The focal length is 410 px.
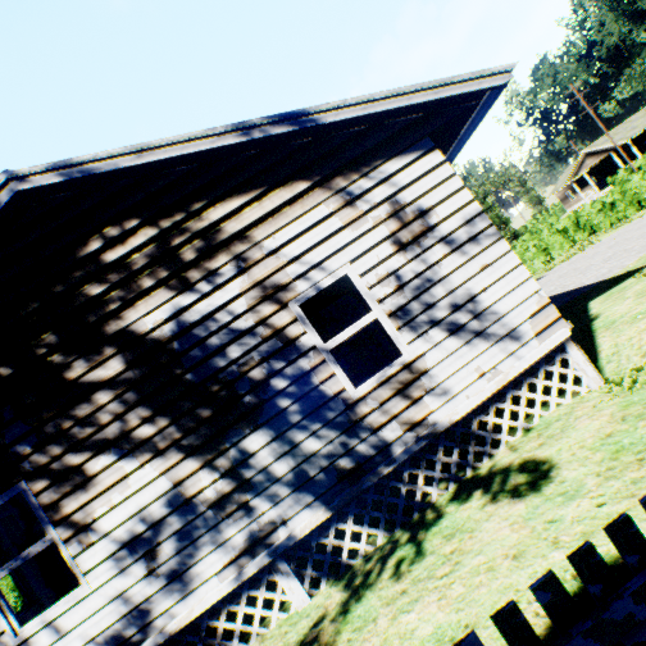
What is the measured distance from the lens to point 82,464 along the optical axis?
209 inches

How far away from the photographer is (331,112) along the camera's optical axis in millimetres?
5440

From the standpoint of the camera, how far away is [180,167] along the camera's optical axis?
580cm

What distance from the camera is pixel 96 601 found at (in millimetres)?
5130

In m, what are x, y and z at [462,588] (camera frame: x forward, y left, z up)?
(3.72, -1.27, -2.42)

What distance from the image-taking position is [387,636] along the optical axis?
3788mm

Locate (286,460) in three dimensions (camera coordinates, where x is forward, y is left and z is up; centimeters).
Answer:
(541, 48, -180)

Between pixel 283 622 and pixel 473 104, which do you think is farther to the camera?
pixel 473 104

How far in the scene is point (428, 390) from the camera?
220 inches

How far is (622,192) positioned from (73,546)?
31845mm

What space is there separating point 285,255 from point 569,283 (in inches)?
430

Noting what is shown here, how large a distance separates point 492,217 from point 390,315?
65.4 meters

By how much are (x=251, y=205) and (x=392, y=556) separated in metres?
4.91

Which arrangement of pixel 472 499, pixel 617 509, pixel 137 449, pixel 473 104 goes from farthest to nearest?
pixel 473 104
pixel 137 449
pixel 472 499
pixel 617 509

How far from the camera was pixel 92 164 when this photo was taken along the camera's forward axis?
5227mm

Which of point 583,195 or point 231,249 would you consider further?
point 583,195

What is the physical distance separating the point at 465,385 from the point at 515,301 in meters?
1.41

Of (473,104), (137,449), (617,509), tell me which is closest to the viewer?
(617,509)

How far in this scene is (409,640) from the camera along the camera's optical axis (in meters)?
3.57

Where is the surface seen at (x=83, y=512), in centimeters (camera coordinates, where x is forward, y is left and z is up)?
(525, 301, -237)

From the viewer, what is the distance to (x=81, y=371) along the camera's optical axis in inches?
214

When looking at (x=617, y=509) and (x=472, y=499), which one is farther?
(x=472, y=499)

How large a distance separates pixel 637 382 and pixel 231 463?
5.29 metres
